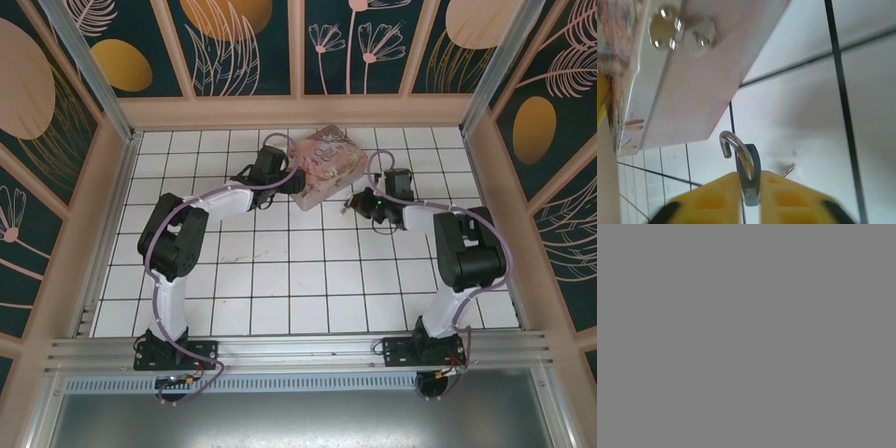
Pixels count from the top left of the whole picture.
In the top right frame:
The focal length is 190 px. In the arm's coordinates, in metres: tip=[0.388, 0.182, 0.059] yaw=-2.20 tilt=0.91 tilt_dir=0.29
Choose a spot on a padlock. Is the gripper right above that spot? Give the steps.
Padlock: at (750, 175)
Going straight down, the gripper lands at: (751, 181)
Offset right in the picture ≈ -0.002 m
Offset up in the picture ≈ 0.002 m
Picture right, in the arm's axes = (cos(yaw), sin(yaw)) = (cos(-2.20), sin(-2.20)) = (-0.589, -0.808)
Picture up, in the arm's axes = (-sin(yaw), cos(yaw)) = (0.808, -0.589)
Move = offset right × picture right + offset up × picture up = -0.002 × (-0.589, -0.808) + 0.002 × (0.808, -0.589) = (0.003, 0.000) m
New position = tip + move = (0.388, 0.182) + (0.003, 0.000) = (0.391, 0.182) m
Length of the move = √(0.003² + 0.000²) = 0.003 m
Lined up (within 0.02 m)? 0.003 < 0.02, so yes
